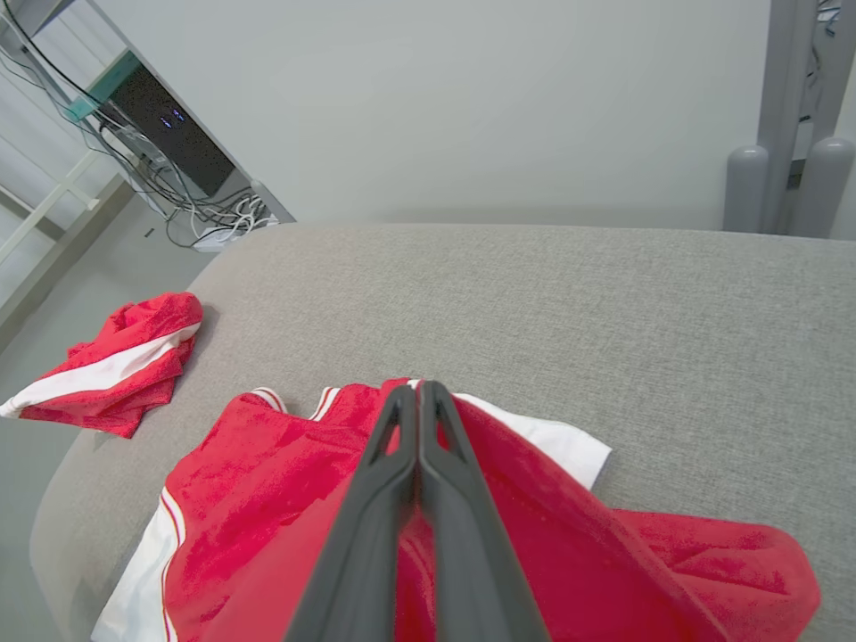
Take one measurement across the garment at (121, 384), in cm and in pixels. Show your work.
Real size ≈ 9.2 cm
Edge pixels: (87, 343), (144, 412)
Size in pixels = sqrt((144 - 87)^2 + (412 - 343)^2) = 89 px
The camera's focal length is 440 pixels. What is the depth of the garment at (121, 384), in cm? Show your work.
Distance = focal length * real size / size in pixels = 440 * 9.2 / 89 = 45.5 cm
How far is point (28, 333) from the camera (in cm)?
179.0
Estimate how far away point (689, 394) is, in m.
0.25
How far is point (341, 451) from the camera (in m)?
0.25
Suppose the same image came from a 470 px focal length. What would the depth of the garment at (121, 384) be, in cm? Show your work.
Distance = focal length * real size / size in pixels = 470 * 9.2 / 89 = 48.6 cm
